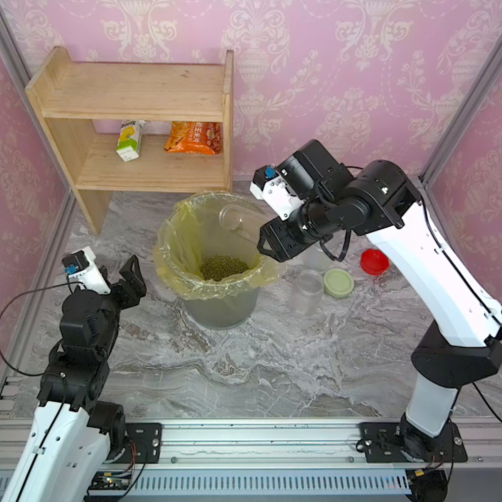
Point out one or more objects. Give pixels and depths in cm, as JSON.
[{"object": "wooden two-tier shelf", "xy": [65, 92], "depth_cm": 80.3}, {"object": "green white juice carton", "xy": [129, 146], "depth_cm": 94.3}, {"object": "green mung beans pile", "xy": [216, 268], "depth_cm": 97.5}, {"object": "orange snack bag", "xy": [185, 137], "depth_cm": 97.0}, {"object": "aluminium base rail", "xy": [220, 461], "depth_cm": 74.4}]
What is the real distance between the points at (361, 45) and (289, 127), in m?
0.285
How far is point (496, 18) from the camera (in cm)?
86.5
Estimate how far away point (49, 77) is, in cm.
78.4
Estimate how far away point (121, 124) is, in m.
1.005
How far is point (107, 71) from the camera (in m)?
0.862
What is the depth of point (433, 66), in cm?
95.7
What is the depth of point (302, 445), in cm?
76.7
